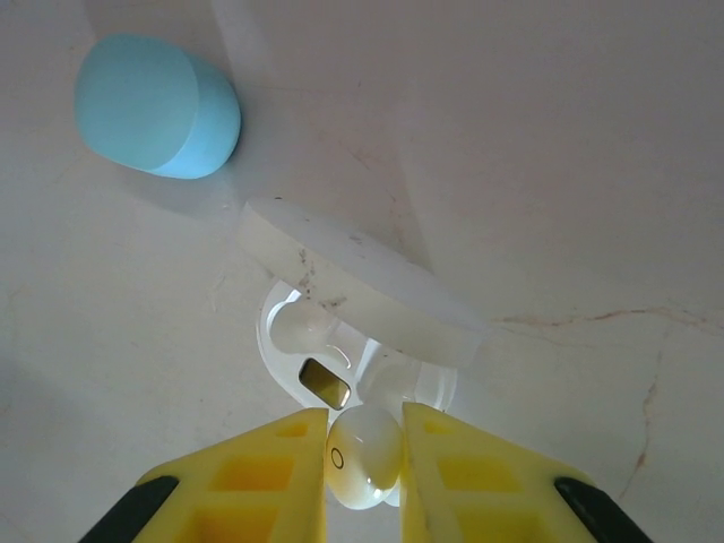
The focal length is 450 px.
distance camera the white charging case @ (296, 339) ~122 millimeters
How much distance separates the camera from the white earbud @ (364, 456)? ~81 millimeters
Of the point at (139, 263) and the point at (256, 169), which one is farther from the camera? the point at (139, 263)
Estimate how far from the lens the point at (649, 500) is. ~103 millimeters
